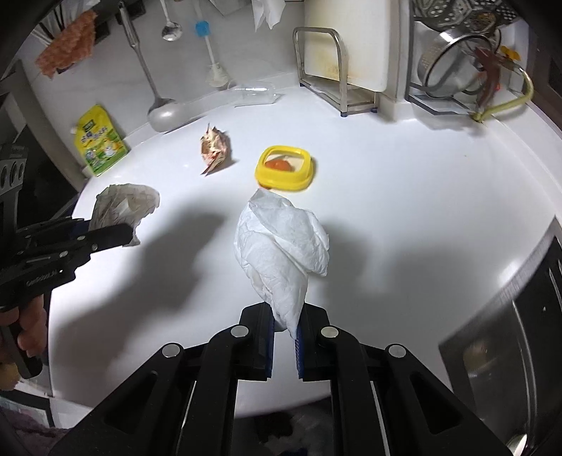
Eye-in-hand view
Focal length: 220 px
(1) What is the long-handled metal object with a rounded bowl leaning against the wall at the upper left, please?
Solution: A ladle or large spoon
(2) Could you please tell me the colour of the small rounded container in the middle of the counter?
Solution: Yellow
(3) Distance of the crumpled white paper tissue located at 282,246 from the lens?
Solution: 0.104 m
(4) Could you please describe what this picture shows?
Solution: A black gripper holds a crumpled white piece of material over a white kitchen counter, while another gripper on the left holds a second crumpled piece and various kitchen items sit towards the back.
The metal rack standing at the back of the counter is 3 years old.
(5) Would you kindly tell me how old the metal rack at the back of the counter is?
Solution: 3 years old
